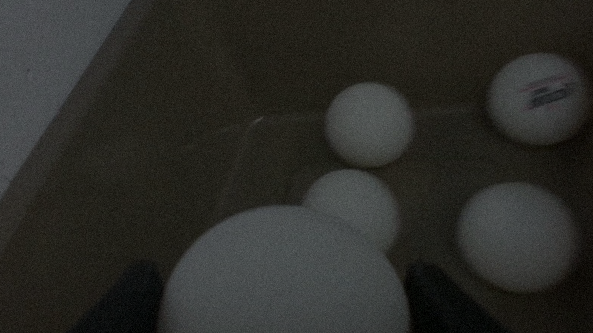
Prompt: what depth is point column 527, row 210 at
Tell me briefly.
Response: Roughly 0.263m.

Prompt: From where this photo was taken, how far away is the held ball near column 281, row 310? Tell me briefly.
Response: Roughly 0.098m.

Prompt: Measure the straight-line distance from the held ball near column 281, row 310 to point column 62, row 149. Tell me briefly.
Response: Looks like 0.174m.

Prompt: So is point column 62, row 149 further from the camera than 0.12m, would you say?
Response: Yes

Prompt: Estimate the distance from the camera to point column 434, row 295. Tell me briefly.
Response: 0.104m from the camera.

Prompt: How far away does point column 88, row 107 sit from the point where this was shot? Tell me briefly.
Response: Around 0.263m.

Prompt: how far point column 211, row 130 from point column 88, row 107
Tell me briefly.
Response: Close to 0.095m.

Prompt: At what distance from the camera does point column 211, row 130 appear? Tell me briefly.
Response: 0.350m from the camera.

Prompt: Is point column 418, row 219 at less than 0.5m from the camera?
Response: Yes

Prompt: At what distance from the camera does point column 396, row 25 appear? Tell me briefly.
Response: Roughly 0.318m.

